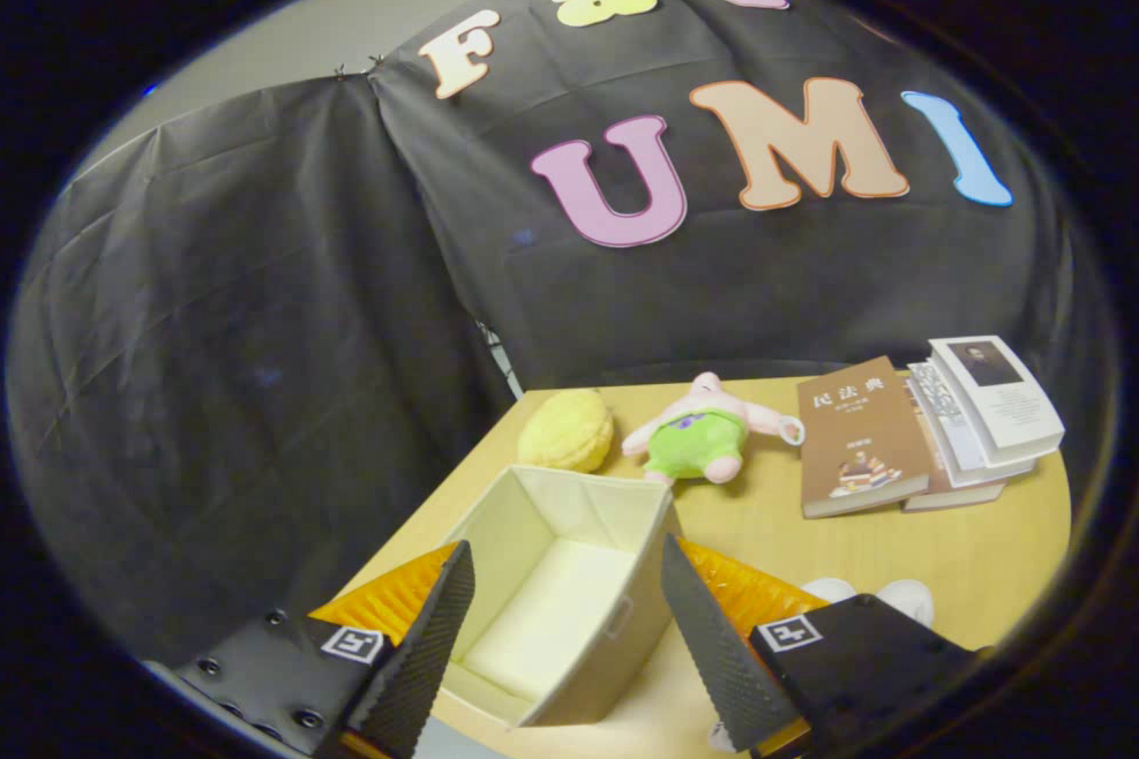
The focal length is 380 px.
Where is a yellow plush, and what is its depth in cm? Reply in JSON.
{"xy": [567, 433], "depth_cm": 58.5}
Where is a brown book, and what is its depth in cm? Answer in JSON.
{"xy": [860, 436], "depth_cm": 37.1}
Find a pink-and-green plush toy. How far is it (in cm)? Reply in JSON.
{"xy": [704, 436], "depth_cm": 44.1}
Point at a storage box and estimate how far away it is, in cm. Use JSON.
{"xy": [561, 592], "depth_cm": 40.2}
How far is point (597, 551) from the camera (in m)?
0.434
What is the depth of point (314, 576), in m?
0.596
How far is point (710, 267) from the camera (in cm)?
68.0
